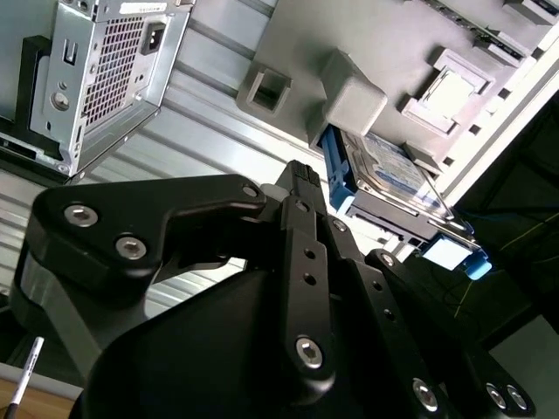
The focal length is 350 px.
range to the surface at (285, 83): 31 cm
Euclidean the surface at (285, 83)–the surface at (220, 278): 27 cm
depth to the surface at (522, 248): 139 cm
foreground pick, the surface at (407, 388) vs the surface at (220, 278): the surface at (407, 388)
